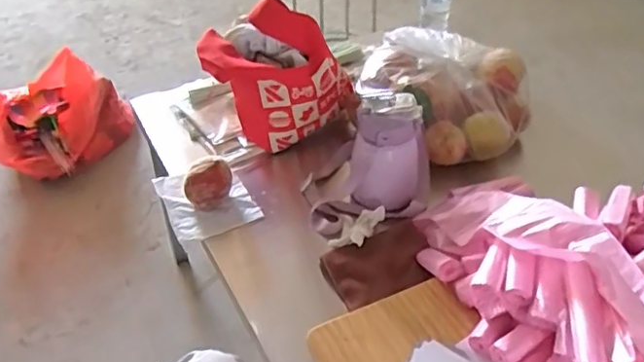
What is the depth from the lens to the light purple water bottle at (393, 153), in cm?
88.8
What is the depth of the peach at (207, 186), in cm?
93.3
